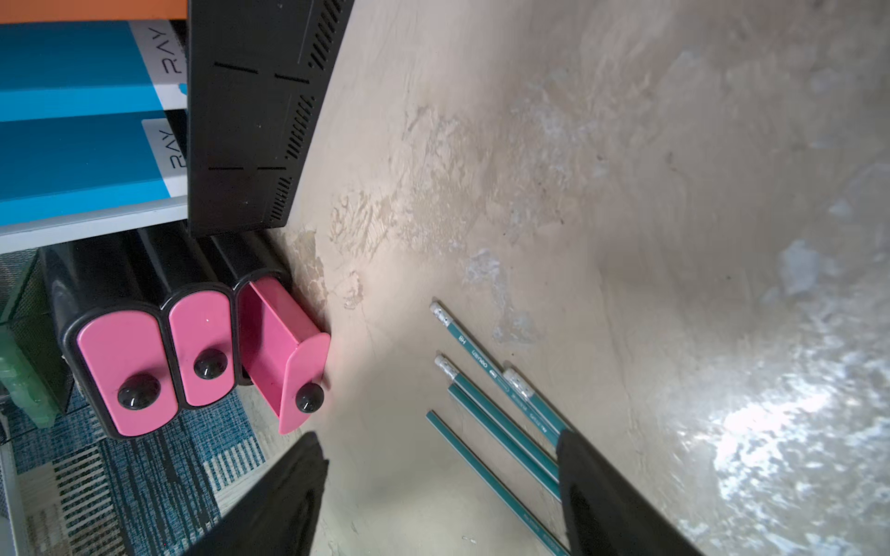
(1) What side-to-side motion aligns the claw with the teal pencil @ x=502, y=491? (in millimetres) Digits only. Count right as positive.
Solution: +42
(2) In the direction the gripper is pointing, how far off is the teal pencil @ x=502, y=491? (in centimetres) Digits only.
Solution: 6.9
